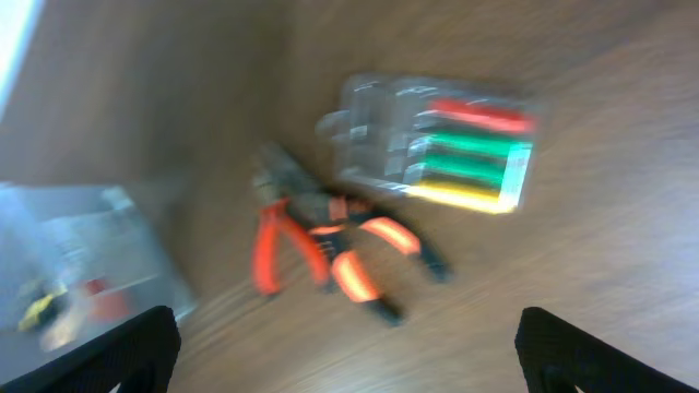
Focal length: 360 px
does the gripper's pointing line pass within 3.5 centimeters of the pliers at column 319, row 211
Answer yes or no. No.
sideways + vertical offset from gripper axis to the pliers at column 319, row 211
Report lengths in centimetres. 2.1 centimeters to the left, then 4.6 centimeters down.
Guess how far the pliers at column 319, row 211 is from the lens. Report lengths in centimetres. 25.8 centimeters.
